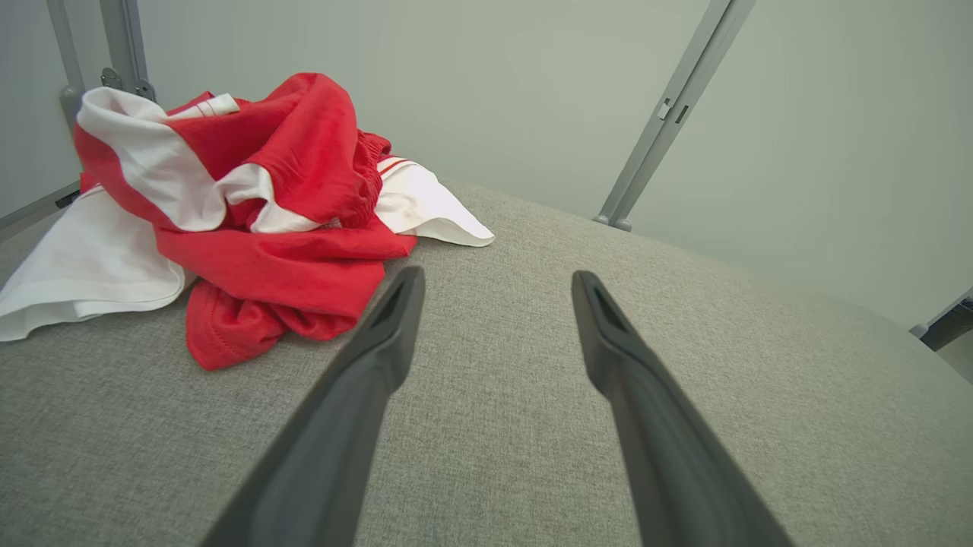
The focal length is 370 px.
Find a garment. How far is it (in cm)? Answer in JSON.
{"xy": [248, 177], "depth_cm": 18.9}
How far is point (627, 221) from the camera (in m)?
0.80
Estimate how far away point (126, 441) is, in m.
0.15
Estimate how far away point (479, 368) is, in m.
0.23
